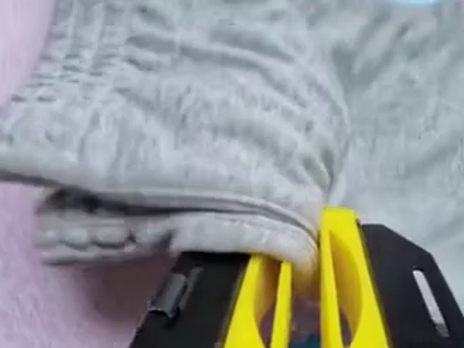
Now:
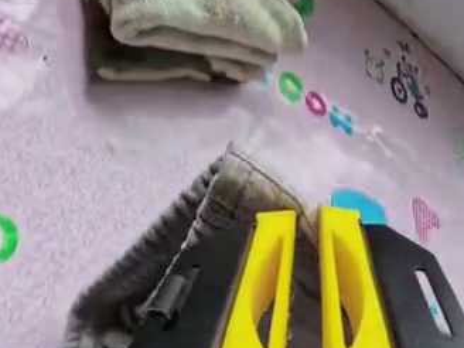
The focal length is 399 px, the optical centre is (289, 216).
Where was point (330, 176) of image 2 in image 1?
out of view
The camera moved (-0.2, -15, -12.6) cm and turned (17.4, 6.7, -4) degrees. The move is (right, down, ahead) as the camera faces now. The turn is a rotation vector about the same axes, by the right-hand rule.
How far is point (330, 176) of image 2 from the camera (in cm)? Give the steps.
In image 1: out of view, so can't triangulate
Estimated depth ≈ 61.5 cm
